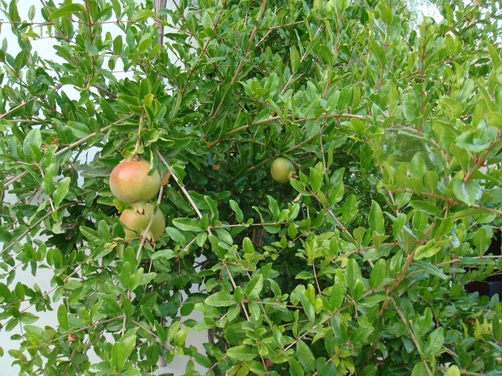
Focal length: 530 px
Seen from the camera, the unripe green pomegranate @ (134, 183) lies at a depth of 75.9 cm.
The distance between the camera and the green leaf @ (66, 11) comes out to 76.5 cm.
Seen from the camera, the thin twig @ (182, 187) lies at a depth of 79.4 cm.
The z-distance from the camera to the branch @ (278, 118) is 91.6 cm.
